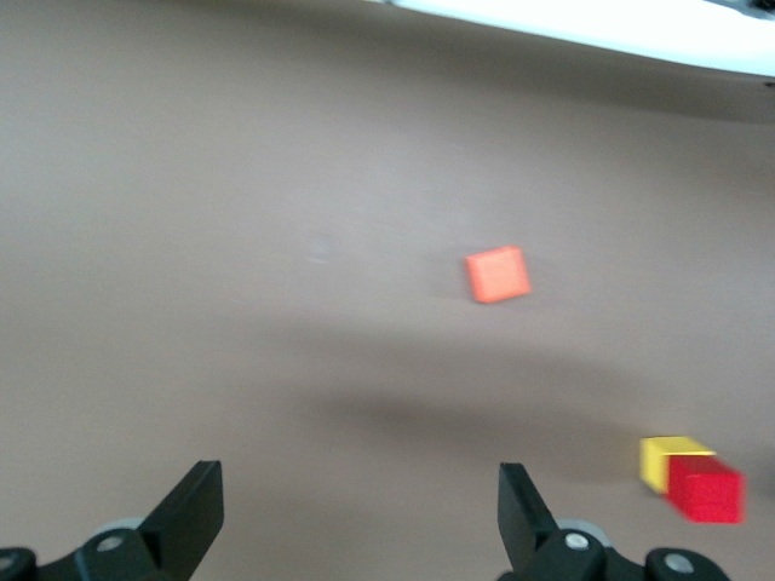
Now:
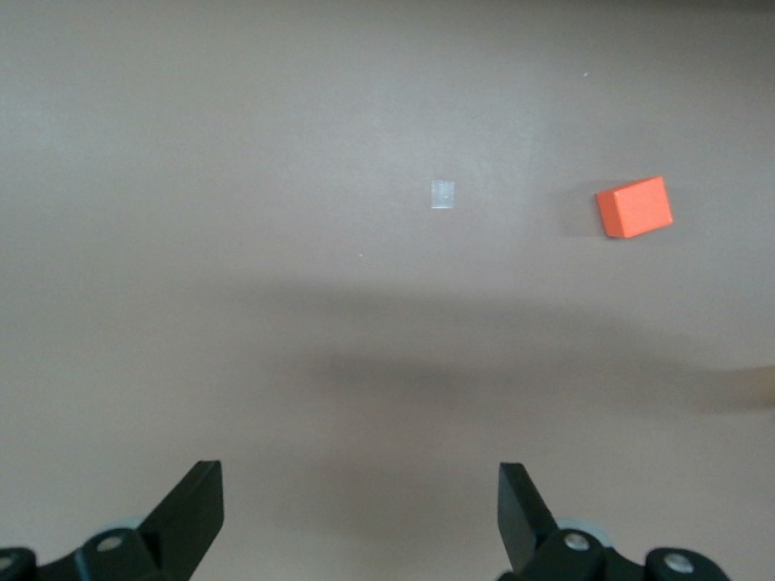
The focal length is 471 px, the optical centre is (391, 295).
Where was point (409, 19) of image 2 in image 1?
[295, 85]
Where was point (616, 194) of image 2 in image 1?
[478, 260]
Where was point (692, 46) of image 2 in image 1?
[553, 130]
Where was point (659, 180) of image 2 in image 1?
[517, 250]
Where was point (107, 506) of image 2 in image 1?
out of view
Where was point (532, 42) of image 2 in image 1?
[407, 114]
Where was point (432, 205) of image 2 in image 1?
[307, 257]
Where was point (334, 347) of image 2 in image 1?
[205, 390]
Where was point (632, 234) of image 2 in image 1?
[493, 299]
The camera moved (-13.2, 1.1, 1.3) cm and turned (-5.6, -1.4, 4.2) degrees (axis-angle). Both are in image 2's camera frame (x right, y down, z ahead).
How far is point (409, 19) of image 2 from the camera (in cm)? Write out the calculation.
Same point in image 1: (295, 85)
Lens distortion: small
Without the rotation = (295, 85) rotated by (5.6, 1.4, -4.2) degrees = (285, 36)
Disparity in x = 285 - 409 = -124 px
Pixels from centre = 285 - 391 = -106 px
Depth = (focal length * move right - pixels from centre * move ahead) / disparity = (471 * (-13.2) - (-106) * 1.3) / (-124) = (-6217.2 - (-137.8)) / (-124) = -6079.4 / (-124) = 49.0 cm
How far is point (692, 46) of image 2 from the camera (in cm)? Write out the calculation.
Same point in image 1: (553, 130)
Lens distortion: small
Without the rotation = (553, 130) rotated by (5.6, 1.4, -4.2) degrees = (558, 62)
Disparity in x = 558 - 692 = -134 px
Pixels from centre = 558 - 391 = 167 px
Depth = (focal length * move right - pixels from centre * move ahead) / disparity = (471 * (-13.2) - 167 * 1.3) / (-134) = (-6217.2 - 217.1) / (-134) = -6434.3 / (-134) = 48.0 cm
